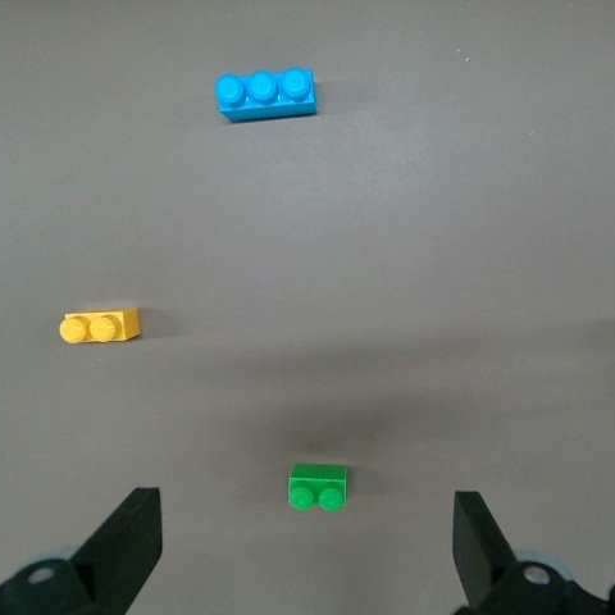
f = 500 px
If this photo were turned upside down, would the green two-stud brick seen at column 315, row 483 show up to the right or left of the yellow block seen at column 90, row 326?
Left.
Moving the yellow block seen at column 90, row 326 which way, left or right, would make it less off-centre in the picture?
Right.
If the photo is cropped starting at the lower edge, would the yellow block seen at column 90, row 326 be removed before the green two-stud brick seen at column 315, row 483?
No.
